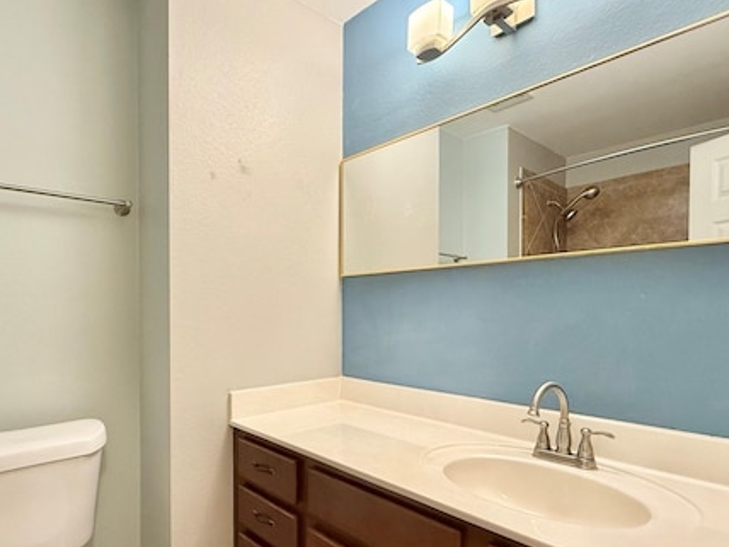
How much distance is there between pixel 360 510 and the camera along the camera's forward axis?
1.02 meters

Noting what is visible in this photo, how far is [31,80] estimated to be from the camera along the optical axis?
1381 millimetres

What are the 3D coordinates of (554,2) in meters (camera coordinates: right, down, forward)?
(0.55, -0.80, 1.42)

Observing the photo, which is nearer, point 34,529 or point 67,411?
point 34,529

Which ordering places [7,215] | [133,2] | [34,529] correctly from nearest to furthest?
[34,529]
[7,215]
[133,2]

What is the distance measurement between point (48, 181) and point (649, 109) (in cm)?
185

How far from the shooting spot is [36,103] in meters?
1.38

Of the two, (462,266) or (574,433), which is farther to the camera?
(462,266)

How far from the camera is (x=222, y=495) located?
141 cm

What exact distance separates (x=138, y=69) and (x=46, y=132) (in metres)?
0.44

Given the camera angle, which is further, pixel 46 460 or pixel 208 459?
pixel 208 459

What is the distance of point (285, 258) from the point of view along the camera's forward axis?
1698mm

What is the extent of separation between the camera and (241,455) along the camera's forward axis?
1421mm

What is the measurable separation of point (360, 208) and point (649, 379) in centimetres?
119

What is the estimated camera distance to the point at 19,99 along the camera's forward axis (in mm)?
1351

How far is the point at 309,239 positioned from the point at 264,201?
26 centimetres

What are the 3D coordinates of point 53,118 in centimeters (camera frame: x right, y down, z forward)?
(-110, -54, 141)

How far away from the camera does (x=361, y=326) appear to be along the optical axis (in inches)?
72.5

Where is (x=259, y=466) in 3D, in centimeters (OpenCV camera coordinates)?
(-37, 67, 133)

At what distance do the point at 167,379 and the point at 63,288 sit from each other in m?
0.51

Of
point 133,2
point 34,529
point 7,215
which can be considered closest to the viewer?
point 34,529

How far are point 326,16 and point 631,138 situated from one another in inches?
54.4

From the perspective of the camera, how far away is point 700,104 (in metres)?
1.15
